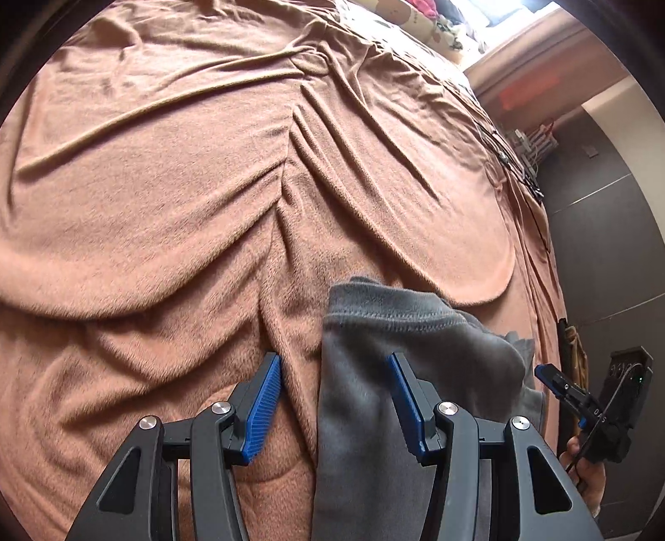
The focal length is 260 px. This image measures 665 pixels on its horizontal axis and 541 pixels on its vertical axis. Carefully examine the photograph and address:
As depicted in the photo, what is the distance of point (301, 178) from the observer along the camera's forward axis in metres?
0.172

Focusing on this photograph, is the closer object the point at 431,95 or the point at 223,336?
the point at 223,336

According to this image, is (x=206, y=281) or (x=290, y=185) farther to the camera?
(x=290, y=185)

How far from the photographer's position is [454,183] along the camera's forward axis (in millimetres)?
313

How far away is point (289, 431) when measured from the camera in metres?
0.106

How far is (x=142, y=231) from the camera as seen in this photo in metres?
0.105

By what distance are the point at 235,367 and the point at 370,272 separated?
0.338 ft

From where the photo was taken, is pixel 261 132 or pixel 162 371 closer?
pixel 162 371

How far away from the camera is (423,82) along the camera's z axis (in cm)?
37.1

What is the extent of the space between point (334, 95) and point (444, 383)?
0.295 metres

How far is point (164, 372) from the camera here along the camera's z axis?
8.5 cm

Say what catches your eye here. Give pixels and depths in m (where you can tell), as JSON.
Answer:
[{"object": "folded grey garment", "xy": [415, 335], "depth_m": 0.128}, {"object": "brown blanket", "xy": [162, 208], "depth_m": 0.115}, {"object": "dark wall", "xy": [604, 250]}]

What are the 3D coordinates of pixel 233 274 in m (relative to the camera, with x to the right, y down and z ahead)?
(-0.048, 0.002, 0.120)

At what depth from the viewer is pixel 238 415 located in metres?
0.069

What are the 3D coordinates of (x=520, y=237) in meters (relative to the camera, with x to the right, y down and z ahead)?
(0.369, -0.072, 0.409)

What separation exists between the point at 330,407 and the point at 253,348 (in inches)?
1.85

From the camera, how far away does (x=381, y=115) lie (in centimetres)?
28.4

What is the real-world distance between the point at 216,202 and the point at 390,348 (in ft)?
0.404
